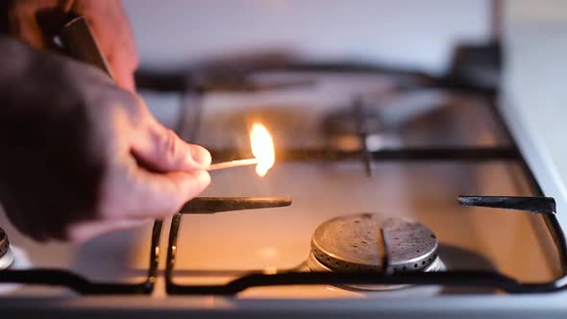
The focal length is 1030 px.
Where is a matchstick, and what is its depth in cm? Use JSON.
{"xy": [233, 163], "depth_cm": 58.9}
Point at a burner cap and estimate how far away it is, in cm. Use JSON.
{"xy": [364, 247], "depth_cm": 58.7}
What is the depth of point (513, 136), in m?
0.740
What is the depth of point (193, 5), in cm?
84.6
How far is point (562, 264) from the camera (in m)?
0.568
